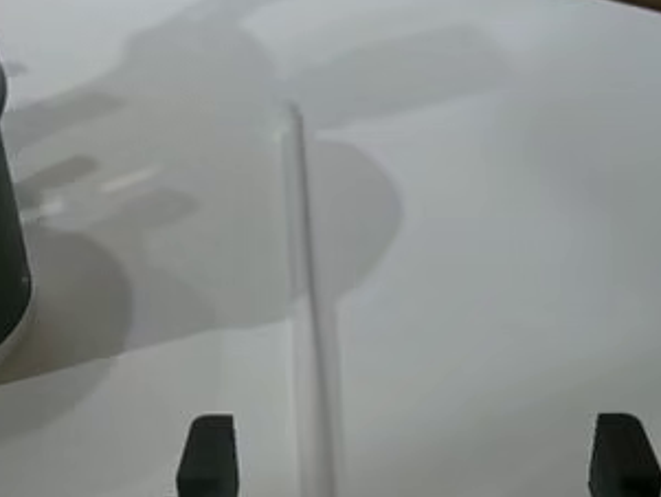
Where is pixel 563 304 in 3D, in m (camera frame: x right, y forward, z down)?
(0.081, 0.296, 0.019)

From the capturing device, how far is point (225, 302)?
0.977ft

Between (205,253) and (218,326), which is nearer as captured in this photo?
(218,326)

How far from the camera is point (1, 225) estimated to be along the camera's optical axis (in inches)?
9.77

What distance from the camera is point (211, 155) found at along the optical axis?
0.352 m

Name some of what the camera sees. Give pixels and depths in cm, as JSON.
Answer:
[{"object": "straw", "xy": [312, 363], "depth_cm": 27.9}]

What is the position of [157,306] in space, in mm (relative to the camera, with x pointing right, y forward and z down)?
(-59, 297, 20)

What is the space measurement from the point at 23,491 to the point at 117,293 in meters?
0.076

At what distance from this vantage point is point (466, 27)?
41.6 cm

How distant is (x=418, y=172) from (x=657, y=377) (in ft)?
0.400

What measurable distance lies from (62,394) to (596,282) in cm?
18.4

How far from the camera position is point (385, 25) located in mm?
419

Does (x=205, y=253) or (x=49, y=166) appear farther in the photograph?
(x=49, y=166)

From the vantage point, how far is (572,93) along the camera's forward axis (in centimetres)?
37.8

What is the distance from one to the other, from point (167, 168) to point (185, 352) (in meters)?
0.093

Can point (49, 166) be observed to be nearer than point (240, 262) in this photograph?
No

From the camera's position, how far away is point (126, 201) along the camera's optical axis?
1.095 ft

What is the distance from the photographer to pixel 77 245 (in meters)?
0.317
